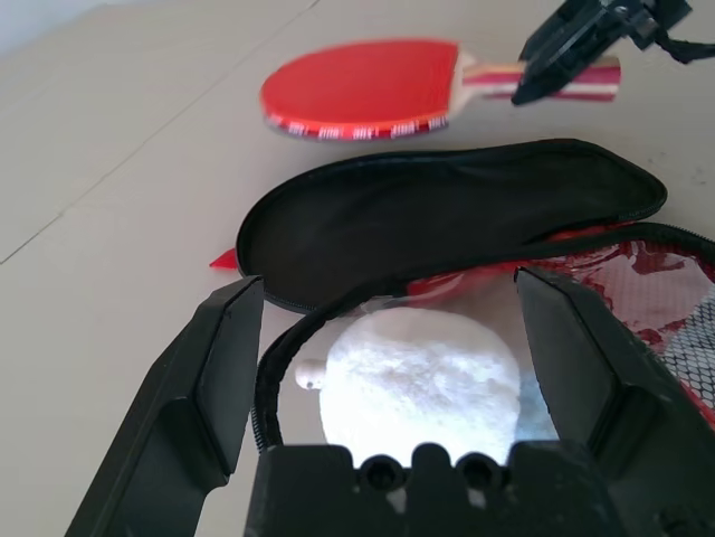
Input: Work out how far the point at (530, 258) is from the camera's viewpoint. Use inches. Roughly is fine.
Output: 10
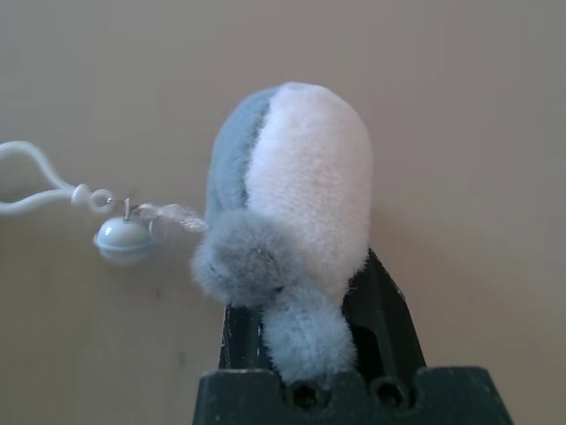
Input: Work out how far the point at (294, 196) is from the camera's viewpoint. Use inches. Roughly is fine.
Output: 3
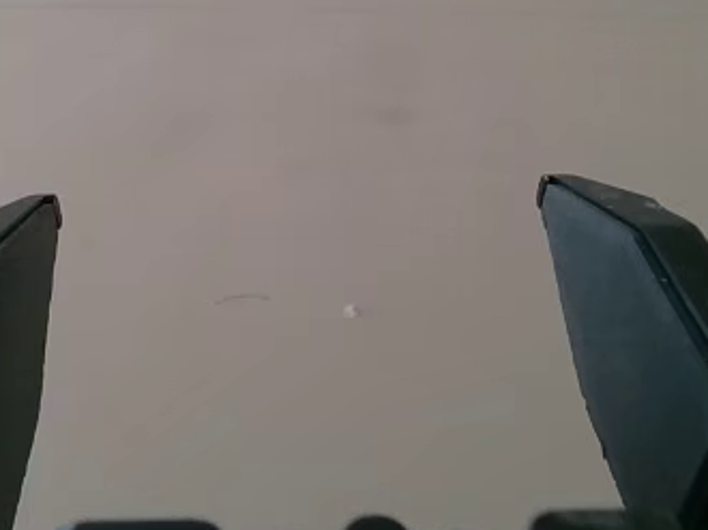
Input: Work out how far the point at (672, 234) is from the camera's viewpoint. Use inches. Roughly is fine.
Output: 4
